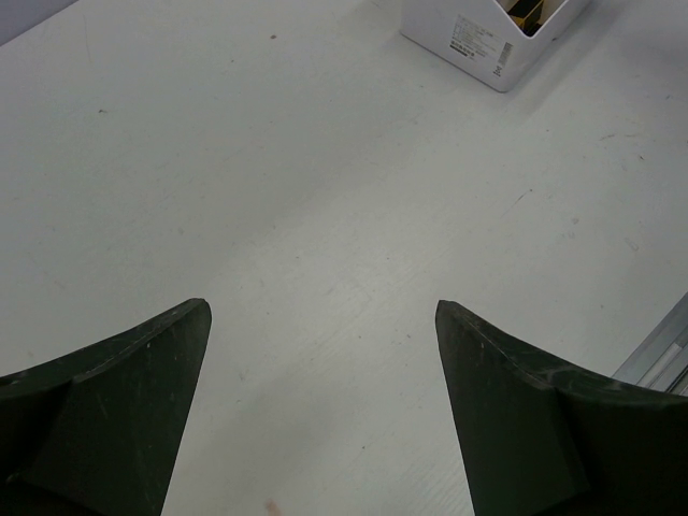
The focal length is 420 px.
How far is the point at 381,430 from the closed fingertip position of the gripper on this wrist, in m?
0.223

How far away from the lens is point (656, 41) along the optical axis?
45.5 cm

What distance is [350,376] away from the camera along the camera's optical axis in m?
0.350

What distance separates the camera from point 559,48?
45.7 centimetres

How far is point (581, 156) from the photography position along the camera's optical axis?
1.347 ft

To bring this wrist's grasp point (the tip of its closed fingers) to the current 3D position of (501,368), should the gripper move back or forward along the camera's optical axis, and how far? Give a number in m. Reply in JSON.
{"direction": "back", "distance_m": 0.060}

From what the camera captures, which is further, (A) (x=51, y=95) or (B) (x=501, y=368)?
(A) (x=51, y=95)

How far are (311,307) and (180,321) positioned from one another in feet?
0.819

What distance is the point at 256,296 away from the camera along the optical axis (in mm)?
377

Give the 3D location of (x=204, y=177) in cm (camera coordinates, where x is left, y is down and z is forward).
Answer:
(13.1, -8.4, 42.1)

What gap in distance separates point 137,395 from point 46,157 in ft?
1.469

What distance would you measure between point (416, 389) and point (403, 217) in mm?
155

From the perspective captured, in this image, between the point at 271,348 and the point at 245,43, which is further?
the point at 245,43

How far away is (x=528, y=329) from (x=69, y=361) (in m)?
0.348

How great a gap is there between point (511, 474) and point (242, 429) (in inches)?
11.49

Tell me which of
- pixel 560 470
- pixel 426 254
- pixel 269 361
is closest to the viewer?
pixel 560 470

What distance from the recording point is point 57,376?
0.079 meters

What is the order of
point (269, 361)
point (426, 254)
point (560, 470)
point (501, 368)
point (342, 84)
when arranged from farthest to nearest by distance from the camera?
1. point (342, 84)
2. point (426, 254)
3. point (269, 361)
4. point (501, 368)
5. point (560, 470)

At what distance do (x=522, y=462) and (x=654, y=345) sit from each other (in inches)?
13.93

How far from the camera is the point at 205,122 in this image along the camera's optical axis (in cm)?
44.4

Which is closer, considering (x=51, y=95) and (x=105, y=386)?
(x=105, y=386)

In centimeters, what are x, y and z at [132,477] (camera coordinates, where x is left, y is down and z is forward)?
(4.7, 5.0, 9.7)

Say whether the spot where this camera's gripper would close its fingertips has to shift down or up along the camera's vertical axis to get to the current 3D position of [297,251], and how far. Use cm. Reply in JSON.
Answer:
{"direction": "up", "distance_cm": 2.7}

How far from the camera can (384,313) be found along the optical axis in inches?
14.43

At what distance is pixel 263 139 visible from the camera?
433 mm

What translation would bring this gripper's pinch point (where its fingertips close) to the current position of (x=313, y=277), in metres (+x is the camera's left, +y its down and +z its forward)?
(0.015, -0.002, 0.231)

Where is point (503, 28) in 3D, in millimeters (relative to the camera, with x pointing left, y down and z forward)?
(-152, -211, 378)
